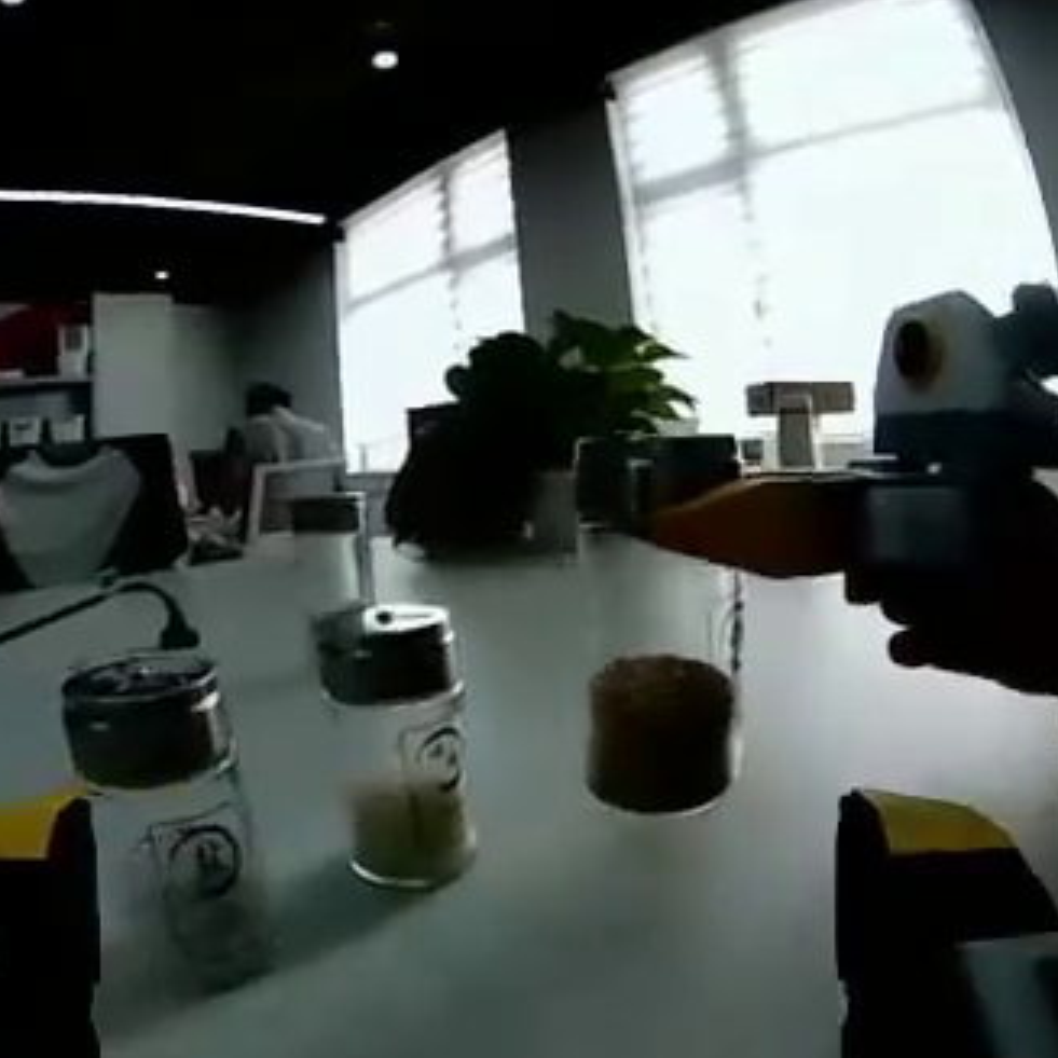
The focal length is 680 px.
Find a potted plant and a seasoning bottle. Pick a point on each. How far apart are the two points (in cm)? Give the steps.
Potted plant: pixel (532, 399), depth ≈ 102.2 cm
Seasoning bottle: pixel (389, 658), depth ≈ 19.6 cm
Gap in the image plane ≈ 23.8 cm
Depth gap = 102.2 − 19.6 = 82.6 cm
Total distance = √(gap in the image plane² + depth gap²) = √(23.8² + 82.6²) = 86.0 cm
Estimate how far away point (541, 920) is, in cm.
17.4
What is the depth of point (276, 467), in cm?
256.0
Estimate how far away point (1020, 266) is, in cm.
156.9
